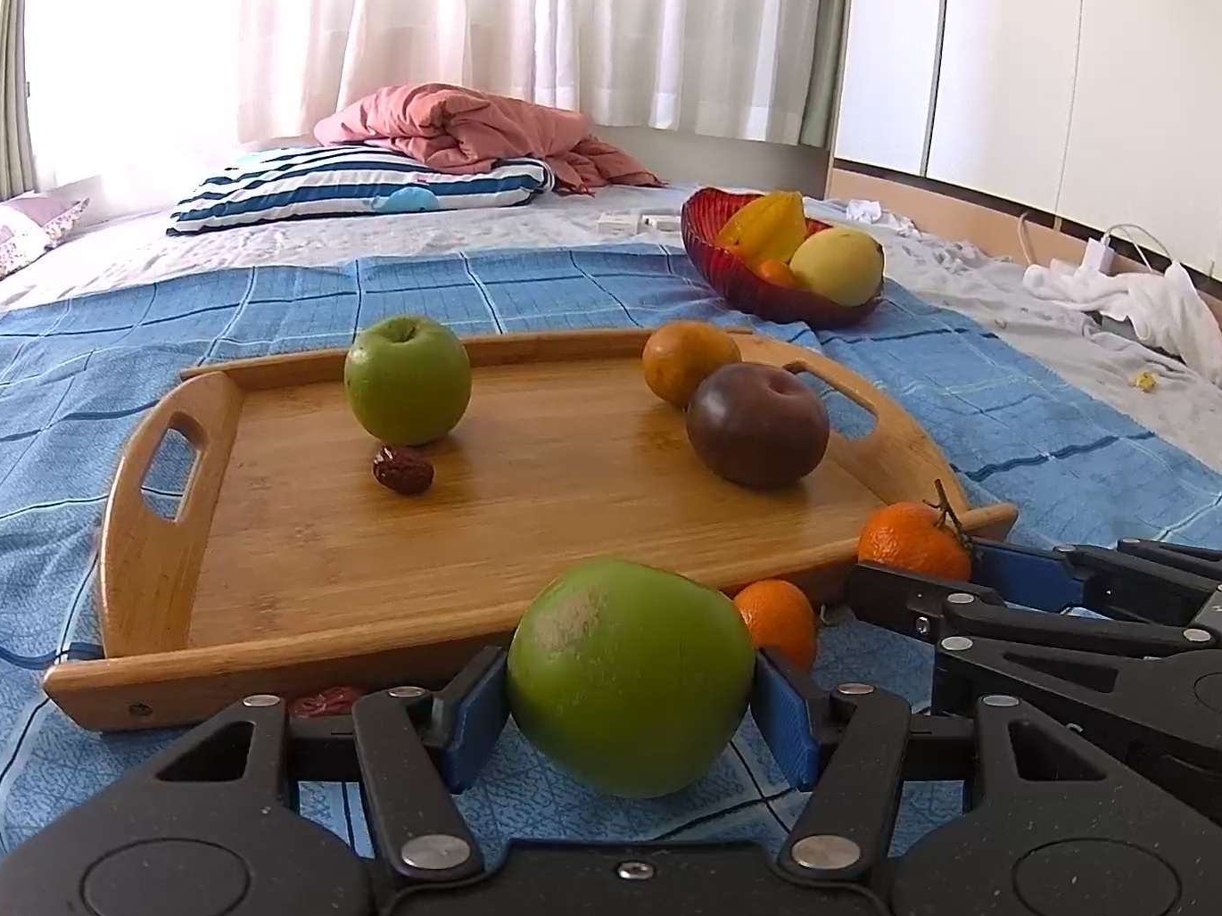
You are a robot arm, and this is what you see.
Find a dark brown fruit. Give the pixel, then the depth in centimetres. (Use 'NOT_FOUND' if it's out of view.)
(755, 436), 28.6 centimeters
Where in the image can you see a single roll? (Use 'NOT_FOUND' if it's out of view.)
NOT_FOUND
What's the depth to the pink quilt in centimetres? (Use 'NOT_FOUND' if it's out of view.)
102.7 centimeters
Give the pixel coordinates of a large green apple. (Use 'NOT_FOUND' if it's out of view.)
(630, 677)
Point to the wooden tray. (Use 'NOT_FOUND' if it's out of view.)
(300, 597)
